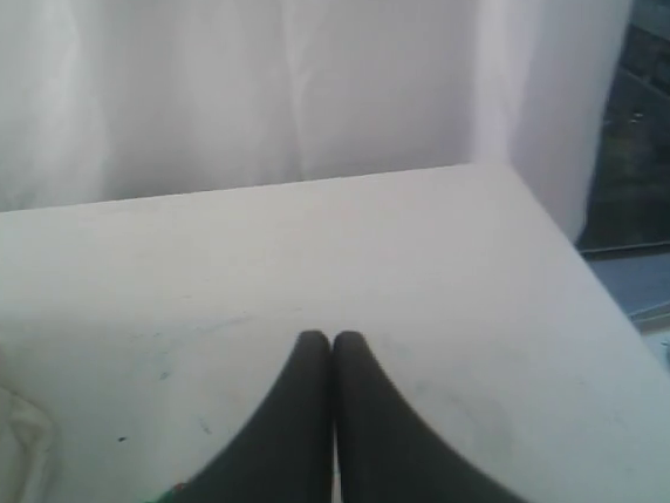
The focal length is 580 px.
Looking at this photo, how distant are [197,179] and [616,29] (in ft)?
1.851

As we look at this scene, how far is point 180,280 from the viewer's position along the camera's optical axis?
0.584m

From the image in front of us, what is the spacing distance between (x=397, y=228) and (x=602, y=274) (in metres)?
1.223

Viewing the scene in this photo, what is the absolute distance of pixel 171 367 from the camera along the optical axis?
484 millimetres

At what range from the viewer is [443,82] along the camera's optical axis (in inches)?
29.64

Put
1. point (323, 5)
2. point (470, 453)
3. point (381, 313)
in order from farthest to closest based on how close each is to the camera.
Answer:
point (323, 5) → point (381, 313) → point (470, 453)

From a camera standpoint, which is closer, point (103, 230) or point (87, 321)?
point (87, 321)

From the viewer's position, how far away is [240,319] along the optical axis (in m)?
0.528

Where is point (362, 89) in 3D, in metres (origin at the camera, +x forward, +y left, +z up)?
(0.741, -0.036, 0.210)

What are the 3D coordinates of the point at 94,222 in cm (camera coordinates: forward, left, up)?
(69.7, 29.2, 3.6)

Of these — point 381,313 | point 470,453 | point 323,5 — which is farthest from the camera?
point 323,5

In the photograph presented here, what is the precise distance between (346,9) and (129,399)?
0.490 meters

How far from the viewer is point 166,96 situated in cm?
71.6

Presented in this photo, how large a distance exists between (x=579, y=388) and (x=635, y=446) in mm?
54

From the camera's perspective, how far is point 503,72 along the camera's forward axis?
2.410 feet

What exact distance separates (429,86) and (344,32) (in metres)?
0.136

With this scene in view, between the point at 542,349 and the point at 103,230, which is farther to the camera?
the point at 103,230

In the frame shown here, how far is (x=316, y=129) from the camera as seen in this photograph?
2.514 feet

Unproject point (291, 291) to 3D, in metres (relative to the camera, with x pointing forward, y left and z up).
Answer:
(0.556, 0.042, -0.038)

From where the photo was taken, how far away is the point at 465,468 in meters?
0.072

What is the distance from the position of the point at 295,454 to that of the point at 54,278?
602 millimetres

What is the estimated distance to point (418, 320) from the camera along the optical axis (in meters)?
0.509

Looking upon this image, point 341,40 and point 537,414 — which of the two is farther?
point 341,40
